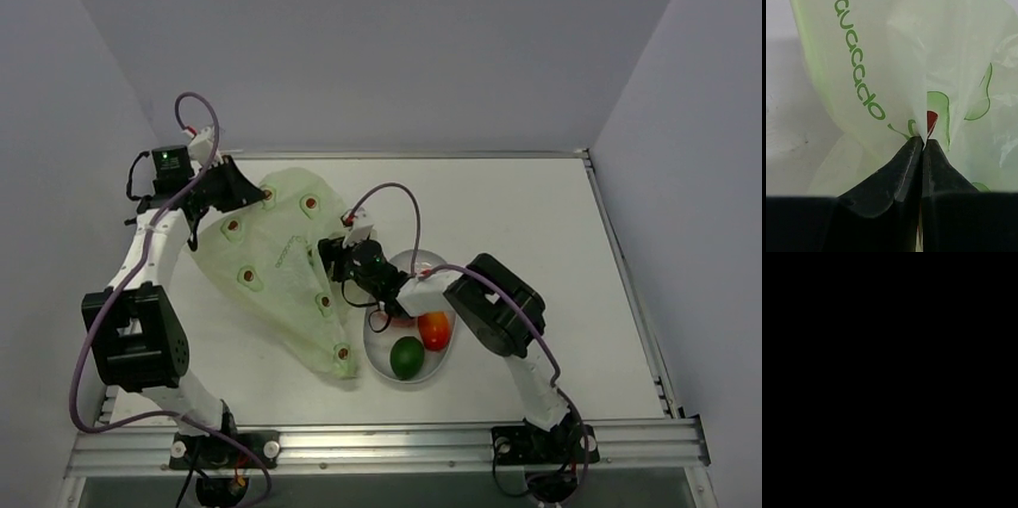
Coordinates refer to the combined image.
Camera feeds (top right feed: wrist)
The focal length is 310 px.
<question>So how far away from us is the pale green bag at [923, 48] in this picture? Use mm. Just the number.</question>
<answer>158</answer>
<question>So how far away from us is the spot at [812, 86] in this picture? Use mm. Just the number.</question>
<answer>320</answer>
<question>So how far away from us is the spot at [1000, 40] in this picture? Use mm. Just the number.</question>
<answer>190</answer>
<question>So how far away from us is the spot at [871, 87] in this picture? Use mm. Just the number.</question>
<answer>156</answer>
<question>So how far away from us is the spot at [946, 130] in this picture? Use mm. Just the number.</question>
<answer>161</answer>
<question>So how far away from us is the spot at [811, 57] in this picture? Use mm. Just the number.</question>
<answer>167</answer>
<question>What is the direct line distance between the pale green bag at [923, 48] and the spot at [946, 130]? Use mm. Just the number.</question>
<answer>44</answer>
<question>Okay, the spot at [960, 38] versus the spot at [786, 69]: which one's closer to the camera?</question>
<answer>spot at [960, 38]</answer>
